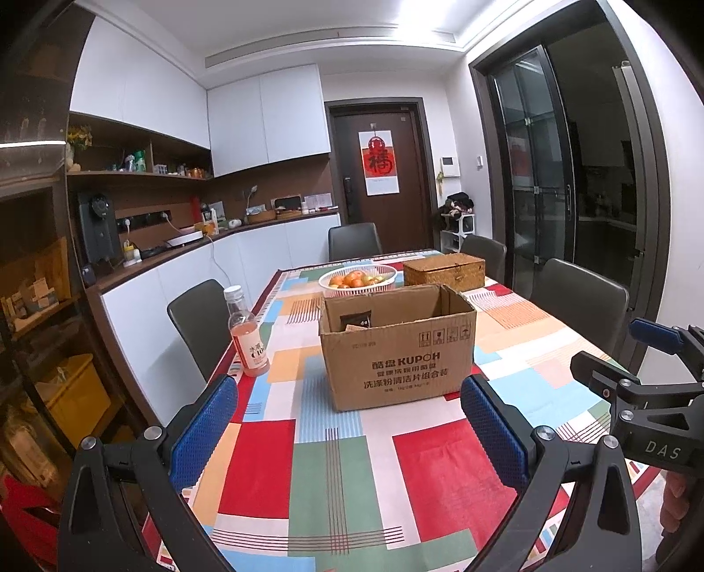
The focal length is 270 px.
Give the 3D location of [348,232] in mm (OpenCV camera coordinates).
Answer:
(-1, -503, 1989)

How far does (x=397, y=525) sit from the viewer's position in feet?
0.73

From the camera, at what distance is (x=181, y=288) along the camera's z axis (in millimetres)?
1206

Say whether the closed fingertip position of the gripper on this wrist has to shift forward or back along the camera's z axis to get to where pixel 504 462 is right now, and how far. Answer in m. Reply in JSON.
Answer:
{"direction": "back", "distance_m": 0.063}

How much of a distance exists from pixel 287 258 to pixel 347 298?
6.042ft

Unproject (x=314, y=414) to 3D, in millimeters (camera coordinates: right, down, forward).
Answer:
(-58, 194, 425)

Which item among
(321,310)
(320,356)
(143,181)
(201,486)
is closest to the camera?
(201,486)

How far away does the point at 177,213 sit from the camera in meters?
1.82

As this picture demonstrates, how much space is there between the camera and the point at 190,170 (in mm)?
1868

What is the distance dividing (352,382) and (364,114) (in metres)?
2.71

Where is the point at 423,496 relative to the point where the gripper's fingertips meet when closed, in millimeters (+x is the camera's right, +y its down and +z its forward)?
(90, 204, 123)

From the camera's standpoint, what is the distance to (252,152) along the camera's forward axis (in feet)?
6.18

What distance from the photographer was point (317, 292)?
1.01 meters

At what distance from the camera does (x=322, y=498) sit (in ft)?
0.89

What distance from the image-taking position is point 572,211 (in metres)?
1.13

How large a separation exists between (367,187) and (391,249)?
69.1 centimetres

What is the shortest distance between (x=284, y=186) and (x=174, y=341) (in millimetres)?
1731

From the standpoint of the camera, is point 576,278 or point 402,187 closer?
point 576,278

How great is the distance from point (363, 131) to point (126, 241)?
227.4 cm

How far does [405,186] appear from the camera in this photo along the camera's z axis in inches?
100.25

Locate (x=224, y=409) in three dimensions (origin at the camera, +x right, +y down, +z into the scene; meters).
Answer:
(-0.052, 0.046, 0.098)

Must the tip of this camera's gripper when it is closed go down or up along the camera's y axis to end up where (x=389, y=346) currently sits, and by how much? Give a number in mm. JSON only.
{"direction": "down", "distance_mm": 31}

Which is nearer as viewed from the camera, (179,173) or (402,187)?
(179,173)

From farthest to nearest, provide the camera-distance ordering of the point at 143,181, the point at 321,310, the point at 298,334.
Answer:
the point at 143,181 → the point at 298,334 → the point at 321,310

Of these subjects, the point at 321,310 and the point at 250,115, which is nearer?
the point at 321,310

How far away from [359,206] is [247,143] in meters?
1.24

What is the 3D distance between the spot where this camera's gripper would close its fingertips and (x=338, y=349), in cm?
24.4
